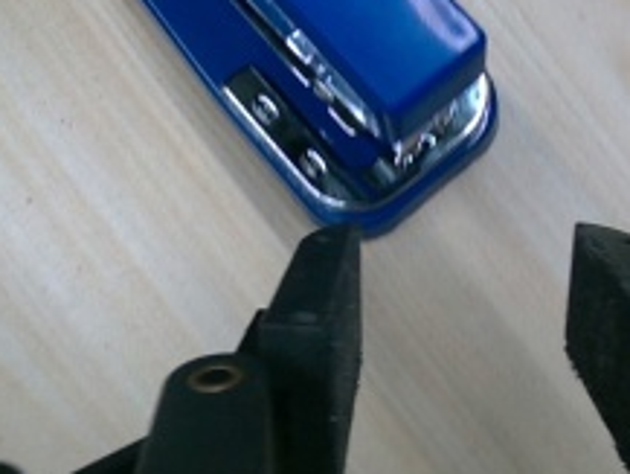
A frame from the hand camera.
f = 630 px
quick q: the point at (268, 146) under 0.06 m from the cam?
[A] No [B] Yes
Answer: [A] No
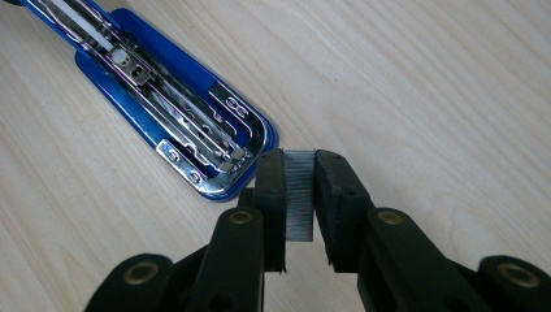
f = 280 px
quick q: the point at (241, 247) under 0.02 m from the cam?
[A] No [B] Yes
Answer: [A] No
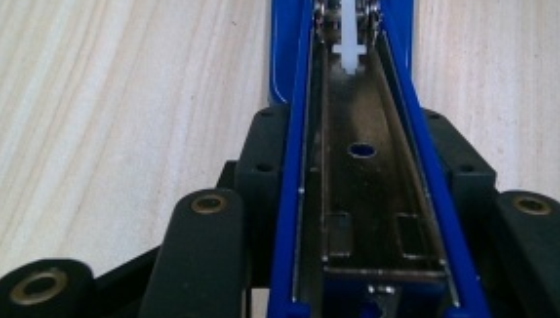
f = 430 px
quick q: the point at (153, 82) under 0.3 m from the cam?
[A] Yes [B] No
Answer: [A] Yes
